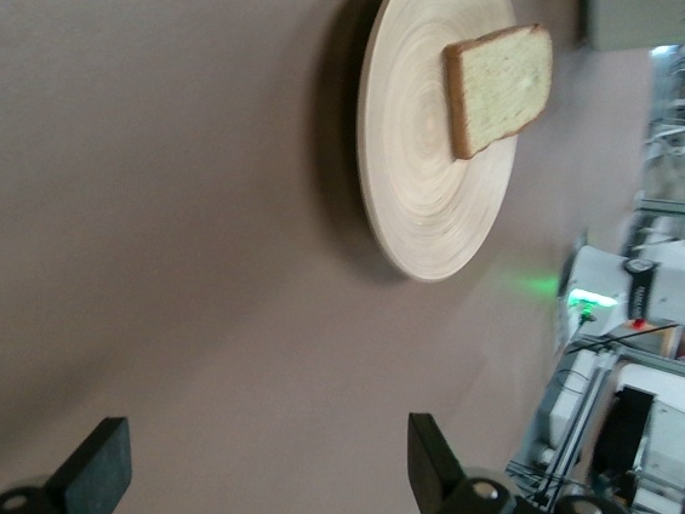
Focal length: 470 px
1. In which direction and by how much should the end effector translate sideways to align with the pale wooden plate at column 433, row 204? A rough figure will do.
right by 147 mm
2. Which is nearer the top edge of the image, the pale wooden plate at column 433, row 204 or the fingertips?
the pale wooden plate at column 433, row 204
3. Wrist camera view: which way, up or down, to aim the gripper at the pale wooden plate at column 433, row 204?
up
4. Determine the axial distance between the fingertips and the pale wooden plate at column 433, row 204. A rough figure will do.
331 mm
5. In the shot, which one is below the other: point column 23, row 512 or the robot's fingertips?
point column 23, row 512
